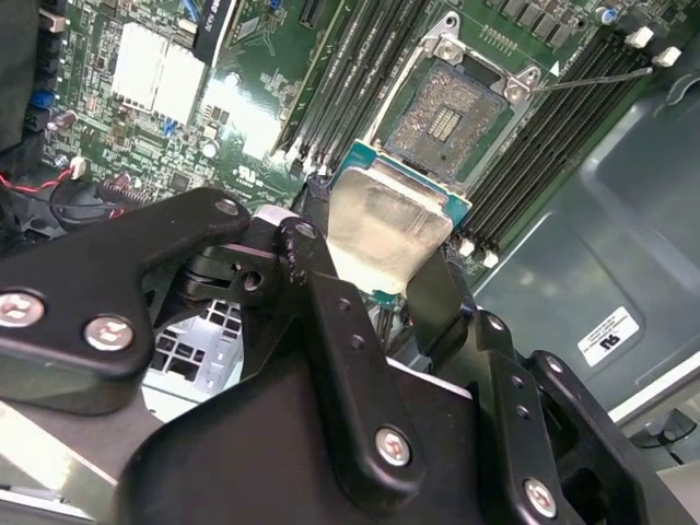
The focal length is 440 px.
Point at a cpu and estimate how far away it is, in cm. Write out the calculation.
Location: (385, 225)
Edge pixels: (330, 197), (431, 254)
Apparent size = √((431 - 330)² + (254 - 197)²) = 116 px
Real size ≈ 4.1 cm
Depth = focal length × real size / apparent size = 440 × 4.1 / 116 = 15.6 cm
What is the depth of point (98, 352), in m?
0.057
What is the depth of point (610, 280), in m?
0.220
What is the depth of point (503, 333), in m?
0.117
